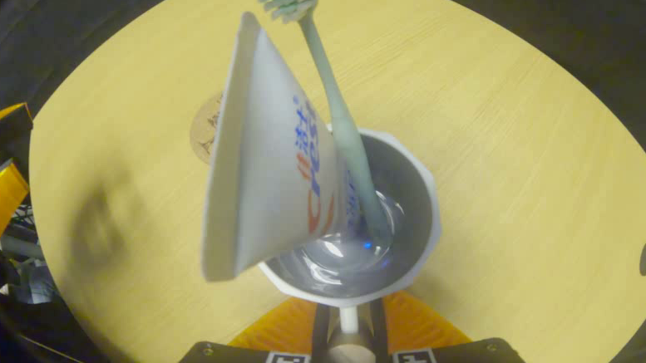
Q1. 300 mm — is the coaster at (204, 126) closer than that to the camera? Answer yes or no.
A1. Yes

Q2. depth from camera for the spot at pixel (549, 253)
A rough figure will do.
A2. Around 166 mm

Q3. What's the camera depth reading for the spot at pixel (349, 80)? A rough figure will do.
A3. Around 251 mm

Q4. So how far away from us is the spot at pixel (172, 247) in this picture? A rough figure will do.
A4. Around 220 mm

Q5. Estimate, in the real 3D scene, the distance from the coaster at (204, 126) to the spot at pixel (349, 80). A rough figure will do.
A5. Around 160 mm

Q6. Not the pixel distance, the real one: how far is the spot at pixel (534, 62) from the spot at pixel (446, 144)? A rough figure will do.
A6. Around 211 mm

